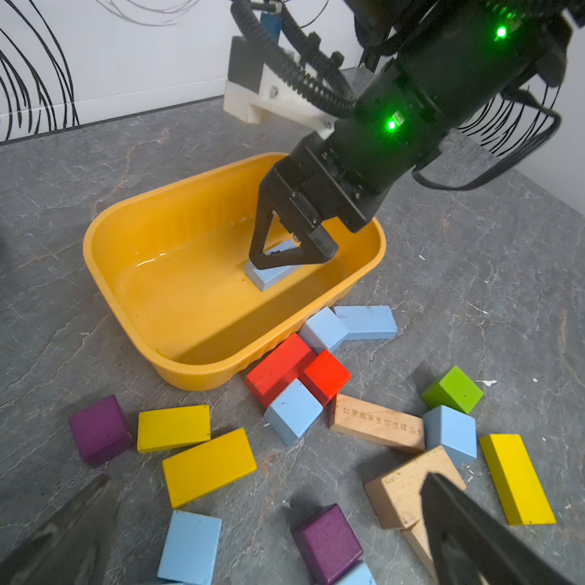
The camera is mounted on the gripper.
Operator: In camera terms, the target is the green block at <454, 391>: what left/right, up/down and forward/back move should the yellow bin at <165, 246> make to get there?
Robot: 26 centimeters to the right, then 12 centimeters down, then 5 centimeters back
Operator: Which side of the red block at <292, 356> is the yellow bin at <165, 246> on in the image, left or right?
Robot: left
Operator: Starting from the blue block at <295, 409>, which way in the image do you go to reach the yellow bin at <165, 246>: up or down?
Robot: up
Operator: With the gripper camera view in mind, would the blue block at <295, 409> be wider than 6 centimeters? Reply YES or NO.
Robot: NO
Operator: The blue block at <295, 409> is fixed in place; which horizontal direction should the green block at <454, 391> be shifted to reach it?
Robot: left
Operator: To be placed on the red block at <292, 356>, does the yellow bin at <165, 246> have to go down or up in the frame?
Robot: down
